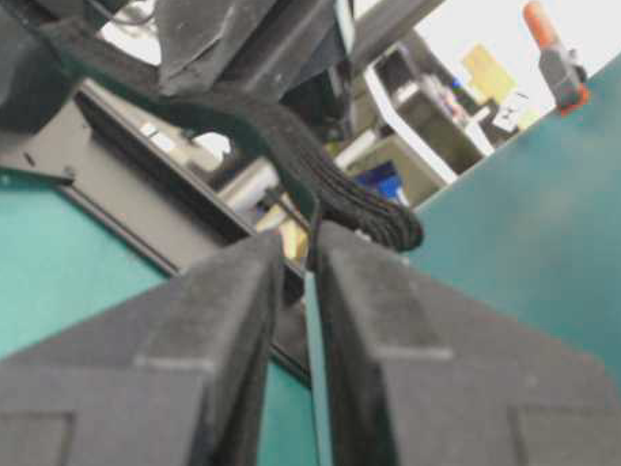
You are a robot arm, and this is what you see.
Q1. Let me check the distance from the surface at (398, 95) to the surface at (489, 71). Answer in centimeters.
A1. 75 centimeters

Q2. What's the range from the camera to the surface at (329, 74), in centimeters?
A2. 27 centimeters

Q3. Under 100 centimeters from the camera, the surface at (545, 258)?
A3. Yes

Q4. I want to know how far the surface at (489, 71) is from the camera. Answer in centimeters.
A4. 352 centimeters

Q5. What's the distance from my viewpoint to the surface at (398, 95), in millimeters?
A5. 2923 millimeters

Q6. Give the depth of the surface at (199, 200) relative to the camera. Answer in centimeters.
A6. 85 centimeters

